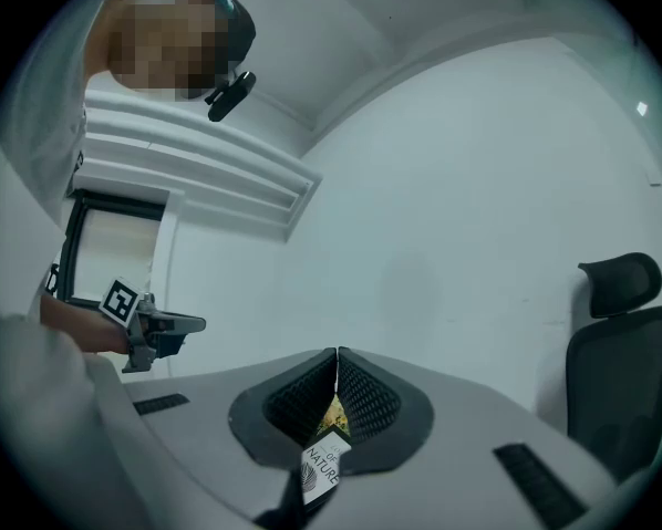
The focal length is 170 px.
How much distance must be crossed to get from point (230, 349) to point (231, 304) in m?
0.336

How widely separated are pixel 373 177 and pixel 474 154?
52.0 cm

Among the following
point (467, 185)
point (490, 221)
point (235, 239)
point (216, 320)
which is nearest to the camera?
point (490, 221)

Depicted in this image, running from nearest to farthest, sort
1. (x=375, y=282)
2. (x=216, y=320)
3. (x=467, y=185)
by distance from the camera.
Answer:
(x=467, y=185) → (x=375, y=282) → (x=216, y=320)

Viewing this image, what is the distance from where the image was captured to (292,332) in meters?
1.281

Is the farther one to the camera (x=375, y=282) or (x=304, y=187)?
(x=304, y=187)

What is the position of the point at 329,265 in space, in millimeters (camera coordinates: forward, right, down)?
(1045, -11, 1)

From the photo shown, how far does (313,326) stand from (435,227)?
0.926 meters

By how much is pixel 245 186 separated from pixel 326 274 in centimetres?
105.6

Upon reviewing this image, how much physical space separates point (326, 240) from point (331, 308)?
437 millimetres

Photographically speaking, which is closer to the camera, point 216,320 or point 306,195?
point 216,320

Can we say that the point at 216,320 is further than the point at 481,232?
Yes

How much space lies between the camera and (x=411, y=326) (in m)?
0.626

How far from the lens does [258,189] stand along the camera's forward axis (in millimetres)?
1356

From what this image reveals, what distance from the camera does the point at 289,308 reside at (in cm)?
135.0

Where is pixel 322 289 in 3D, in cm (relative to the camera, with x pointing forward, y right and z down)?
(106.8, -5.4, 15.7)

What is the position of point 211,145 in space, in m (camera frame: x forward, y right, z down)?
(0.849, -0.805, -0.791)

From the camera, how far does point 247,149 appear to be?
0.897 metres

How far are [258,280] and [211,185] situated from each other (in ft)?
2.889

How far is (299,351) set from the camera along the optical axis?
1183mm

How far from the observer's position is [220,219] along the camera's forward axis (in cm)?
118.1

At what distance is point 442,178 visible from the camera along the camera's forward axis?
0.580 meters

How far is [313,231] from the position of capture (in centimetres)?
121.3
